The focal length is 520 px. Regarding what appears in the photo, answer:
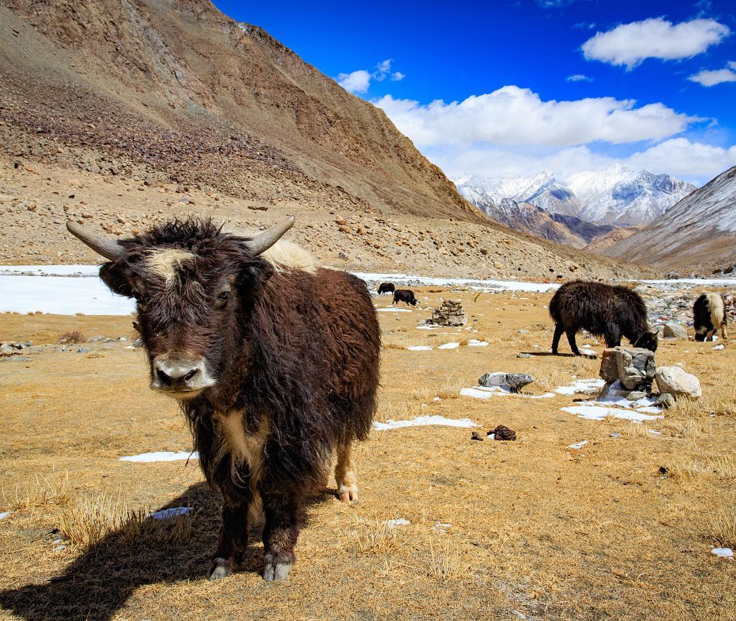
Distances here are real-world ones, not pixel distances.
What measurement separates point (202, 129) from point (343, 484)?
60.7 m

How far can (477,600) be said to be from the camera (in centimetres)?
285

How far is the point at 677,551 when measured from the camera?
131 inches

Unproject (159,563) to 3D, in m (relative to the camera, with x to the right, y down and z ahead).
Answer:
(-1.36, 1.65, 3.36)

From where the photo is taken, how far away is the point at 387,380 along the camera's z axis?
948 cm

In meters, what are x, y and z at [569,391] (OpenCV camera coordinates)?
(3.31, 1.33, 8.46)

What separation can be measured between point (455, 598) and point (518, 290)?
31301 mm

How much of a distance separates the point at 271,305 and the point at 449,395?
5.18m

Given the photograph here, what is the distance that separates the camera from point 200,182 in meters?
48.9

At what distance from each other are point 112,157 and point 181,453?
49305 millimetres

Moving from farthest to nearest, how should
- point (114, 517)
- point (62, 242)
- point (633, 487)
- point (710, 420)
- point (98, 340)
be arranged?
point (62, 242) → point (98, 340) → point (710, 420) → point (633, 487) → point (114, 517)

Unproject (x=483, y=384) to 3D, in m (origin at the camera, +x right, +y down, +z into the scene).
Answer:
(1.96, 1.26, 8.76)

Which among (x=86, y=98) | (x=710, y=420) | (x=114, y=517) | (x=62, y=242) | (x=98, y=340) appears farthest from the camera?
(x=86, y=98)

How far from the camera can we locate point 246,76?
7488 cm

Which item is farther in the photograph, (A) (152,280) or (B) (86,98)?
(B) (86,98)

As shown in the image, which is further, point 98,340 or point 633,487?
point 98,340

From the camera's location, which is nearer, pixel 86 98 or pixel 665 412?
pixel 665 412

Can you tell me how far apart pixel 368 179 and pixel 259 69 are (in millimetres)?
27701

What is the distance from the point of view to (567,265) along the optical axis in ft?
172

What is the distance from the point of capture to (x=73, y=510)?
372cm

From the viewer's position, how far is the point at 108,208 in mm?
37406

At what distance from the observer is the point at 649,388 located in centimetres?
760

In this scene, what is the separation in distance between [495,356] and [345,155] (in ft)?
219
